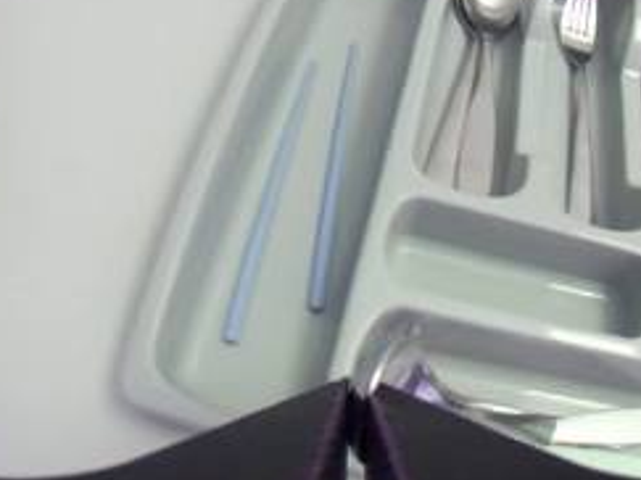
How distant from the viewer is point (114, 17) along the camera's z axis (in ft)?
1.241

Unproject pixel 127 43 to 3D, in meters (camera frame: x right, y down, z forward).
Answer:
(-0.128, -0.128, 0.365)

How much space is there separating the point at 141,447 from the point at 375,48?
0.266 meters

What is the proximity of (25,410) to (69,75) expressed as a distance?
21.0cm

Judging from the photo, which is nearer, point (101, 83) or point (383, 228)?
point (383, 228)

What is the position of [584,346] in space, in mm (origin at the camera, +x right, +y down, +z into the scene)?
(114, 47, 240)

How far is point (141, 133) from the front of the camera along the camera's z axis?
1.082ft

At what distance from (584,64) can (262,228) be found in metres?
0.239

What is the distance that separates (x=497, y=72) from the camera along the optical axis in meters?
0.353

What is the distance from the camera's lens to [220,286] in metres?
0.283

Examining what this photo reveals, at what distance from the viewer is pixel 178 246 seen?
25.1 centimetres

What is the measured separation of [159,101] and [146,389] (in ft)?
0.597

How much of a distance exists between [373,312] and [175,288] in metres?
0.083

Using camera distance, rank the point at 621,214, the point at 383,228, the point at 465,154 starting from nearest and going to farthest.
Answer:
1. the point at 383,228
2. the point at 621,214
3. the point at 465,154

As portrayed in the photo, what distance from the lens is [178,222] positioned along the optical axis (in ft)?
0.840

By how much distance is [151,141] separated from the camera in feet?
1.075

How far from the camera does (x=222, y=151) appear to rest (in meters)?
0.272

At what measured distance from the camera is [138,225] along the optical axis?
302 mm

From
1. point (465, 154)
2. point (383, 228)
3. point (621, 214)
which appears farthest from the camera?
point (465, 154)

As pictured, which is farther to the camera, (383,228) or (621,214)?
(621,214)

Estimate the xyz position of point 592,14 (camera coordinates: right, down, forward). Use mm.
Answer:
(187, -158, 366)

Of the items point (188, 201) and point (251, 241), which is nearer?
point (188, 201)

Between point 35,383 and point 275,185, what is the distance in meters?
0.159
